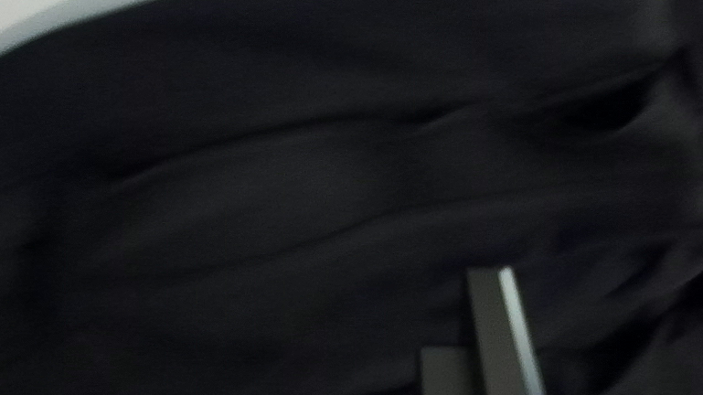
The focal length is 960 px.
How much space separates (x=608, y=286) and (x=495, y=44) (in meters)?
0.10

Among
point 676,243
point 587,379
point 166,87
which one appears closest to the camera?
point 166,87

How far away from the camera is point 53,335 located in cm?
22.6

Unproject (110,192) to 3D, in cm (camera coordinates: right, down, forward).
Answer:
(-5.1, -0.1, 20.6)

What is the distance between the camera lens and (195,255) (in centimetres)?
21.9

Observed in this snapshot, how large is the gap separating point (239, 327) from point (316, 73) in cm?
7.2

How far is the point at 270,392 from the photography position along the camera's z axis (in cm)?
27.3

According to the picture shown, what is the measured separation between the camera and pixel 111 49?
0.639ft

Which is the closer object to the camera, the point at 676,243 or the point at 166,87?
the point at 166,87

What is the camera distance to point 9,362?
0.23m

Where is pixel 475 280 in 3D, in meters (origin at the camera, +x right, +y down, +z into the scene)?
(0.018, 0.012, 0.136)

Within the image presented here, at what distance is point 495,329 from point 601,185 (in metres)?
0.12

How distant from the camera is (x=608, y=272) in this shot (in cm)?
26.3

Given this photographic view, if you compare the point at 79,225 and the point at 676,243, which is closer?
the point at 79,225

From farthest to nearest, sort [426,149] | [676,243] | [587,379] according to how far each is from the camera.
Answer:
1. [587,379]
2. [676,243]
3. [426,149]

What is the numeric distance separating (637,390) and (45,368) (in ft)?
0.60

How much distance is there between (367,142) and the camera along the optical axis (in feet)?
0.72

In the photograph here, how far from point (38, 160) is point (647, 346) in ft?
0.64

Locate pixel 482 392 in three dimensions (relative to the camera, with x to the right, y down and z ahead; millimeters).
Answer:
(16, 24, 114)

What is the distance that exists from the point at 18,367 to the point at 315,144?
0.297 ft

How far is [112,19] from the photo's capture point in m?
0.20

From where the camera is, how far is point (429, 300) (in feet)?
0.81
